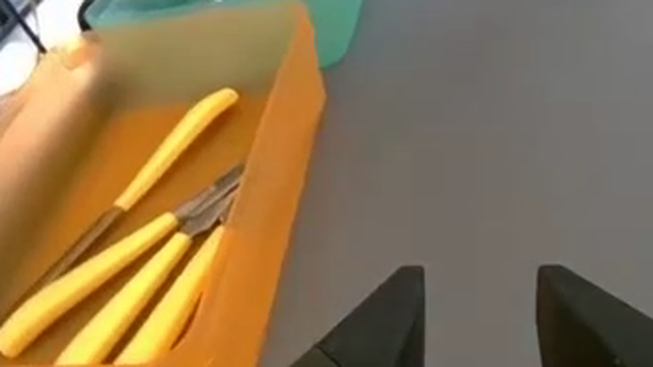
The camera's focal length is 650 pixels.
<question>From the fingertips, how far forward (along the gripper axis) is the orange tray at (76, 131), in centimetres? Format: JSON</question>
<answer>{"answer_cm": 32.6}</answer>
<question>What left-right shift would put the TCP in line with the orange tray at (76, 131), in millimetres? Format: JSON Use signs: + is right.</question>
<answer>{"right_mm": -246}</answer>
